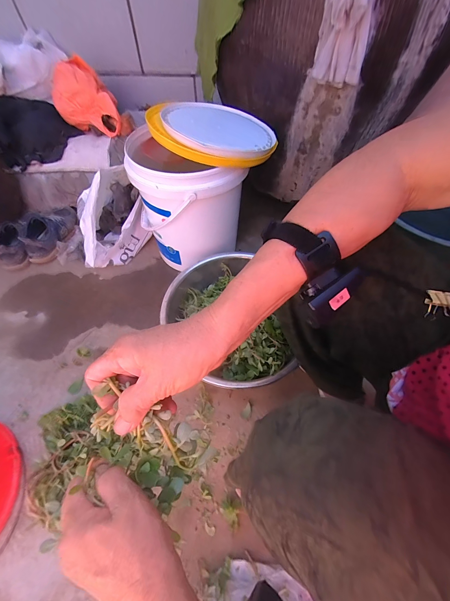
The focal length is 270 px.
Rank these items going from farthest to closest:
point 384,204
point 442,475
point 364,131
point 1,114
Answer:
point 1,114 > point 364,131 > point 384,204 > point 442,475

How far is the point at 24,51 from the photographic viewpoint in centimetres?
96.9

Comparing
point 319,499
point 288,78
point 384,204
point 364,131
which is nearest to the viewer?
point 319,499

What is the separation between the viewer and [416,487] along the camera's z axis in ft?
0.481

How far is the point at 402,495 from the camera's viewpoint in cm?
14.0

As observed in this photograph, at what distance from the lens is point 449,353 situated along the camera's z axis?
11.35 inches

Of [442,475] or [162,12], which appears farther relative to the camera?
[162,12]

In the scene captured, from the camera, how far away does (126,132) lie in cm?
99.5

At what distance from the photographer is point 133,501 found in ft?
0.698

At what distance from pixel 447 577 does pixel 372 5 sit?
0.742m

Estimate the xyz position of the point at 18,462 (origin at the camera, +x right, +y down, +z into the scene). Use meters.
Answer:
(-0.431, 0.338, 0.557)

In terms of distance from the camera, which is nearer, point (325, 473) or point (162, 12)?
point (325, 473)

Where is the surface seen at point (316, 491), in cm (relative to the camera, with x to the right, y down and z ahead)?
(4.9, 10.2, 14.2)

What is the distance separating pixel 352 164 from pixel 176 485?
0.345 meters

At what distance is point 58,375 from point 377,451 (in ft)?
2.346

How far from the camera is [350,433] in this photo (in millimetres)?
157

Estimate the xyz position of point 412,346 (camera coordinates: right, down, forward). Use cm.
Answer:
(22.8, 5.6, 32.4)

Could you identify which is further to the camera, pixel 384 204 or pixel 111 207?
pixel 111 207

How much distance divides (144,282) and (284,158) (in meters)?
0.561

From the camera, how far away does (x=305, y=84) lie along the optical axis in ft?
1.941

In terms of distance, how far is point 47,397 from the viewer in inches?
24.71

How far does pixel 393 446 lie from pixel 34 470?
61.4cm

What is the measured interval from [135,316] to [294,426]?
65.1 cm
